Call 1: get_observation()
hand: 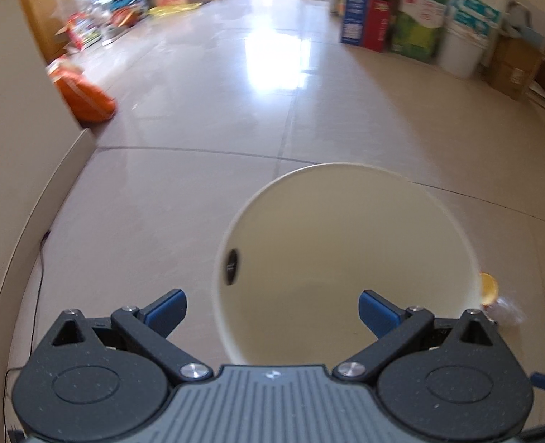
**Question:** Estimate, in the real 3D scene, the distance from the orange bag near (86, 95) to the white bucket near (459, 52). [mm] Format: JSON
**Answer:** {"result_mm": 1460}

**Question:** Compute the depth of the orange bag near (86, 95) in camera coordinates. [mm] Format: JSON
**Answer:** {"result_mm": 589}

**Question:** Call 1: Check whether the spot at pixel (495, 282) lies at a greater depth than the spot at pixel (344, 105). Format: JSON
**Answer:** {"result": false}

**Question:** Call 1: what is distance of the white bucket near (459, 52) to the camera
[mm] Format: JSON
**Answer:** {"result_mm": 784}

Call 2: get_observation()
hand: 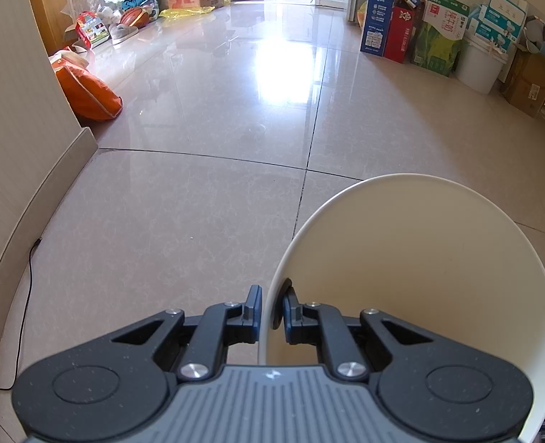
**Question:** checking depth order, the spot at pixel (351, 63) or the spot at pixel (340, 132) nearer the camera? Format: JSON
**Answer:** {"result": "spot at pixel (340, 132)"}

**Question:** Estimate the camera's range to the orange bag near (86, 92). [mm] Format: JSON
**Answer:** {"result_mm": 527}

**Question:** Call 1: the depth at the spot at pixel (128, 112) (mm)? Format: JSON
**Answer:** {"result_mm": 732}

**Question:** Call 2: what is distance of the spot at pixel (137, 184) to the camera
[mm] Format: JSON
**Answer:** {"result_mm": 511}

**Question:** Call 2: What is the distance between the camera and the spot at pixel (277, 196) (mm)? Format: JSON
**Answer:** {"result_mm": 489}

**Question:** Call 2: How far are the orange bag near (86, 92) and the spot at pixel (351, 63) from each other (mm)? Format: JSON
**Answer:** {"result_mm": 878}

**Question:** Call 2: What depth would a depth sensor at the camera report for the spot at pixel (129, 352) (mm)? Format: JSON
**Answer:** {"result_mm": 62}

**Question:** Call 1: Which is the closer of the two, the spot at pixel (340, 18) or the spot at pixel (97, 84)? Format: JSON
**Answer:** {"result": "spot at pixel (97, 84)"}

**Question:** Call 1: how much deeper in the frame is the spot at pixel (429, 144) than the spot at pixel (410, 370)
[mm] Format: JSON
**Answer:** {"result_mm": 573}

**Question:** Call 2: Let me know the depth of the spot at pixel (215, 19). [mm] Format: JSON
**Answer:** {"result_mm": 1233}

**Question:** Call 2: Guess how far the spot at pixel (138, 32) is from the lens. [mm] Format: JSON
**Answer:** {"result_mm": 1282}

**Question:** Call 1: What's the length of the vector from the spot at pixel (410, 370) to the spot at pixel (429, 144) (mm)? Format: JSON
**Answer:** {"result_mm": 745}

